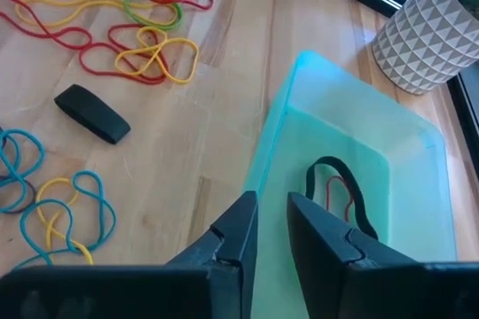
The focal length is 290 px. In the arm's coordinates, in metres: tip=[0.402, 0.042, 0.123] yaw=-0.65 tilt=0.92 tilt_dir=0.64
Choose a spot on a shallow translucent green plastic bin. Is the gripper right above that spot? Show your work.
Shallow translucent green plastic bin: at (334, 118)
Where the gripper would land: (204, 263)
Offset right in the picture ≈ 0.139 m
Offset up in the picture ≈ 0.170 m
Picture right, in the arm's axes = (cos(yaw), sin(yaw)) = (cos(-0.65), sin(-0.65)) = (0.796, -0.605)
Picture up, in the arm's axes = (-sin(yaw), cos(yaw)) = (0.605, 0.796)
Move = offset right × picture right + offset up × picture up = 0.139 × (0.796, -0.605) + 0.170 × (0.605, 0.796) = (0.213, 0.051) m
Target = tip + move = (0.402, 0.042) + (0.213, 0.051) = (0.615, 0.093) m
Length of the move = √(0.213² + 0.051²) = 0.219 m
Lined up (within 0.02 m)? 0.219 ≥ 0.02, so no
